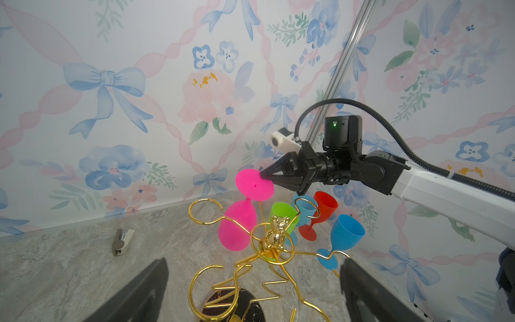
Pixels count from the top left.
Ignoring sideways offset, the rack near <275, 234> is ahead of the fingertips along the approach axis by 11.9 centimeters.
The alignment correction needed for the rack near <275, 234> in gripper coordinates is 3.0 centimeters to the right and 10.6 centimeters down.
